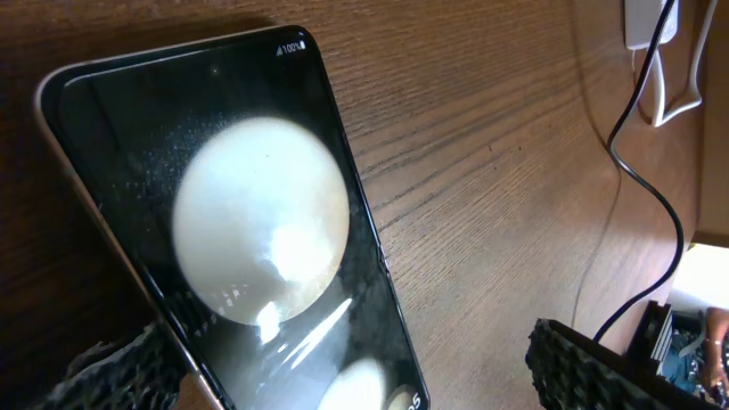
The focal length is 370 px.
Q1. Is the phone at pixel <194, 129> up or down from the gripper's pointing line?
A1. up

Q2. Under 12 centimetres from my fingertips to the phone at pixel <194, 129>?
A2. yes

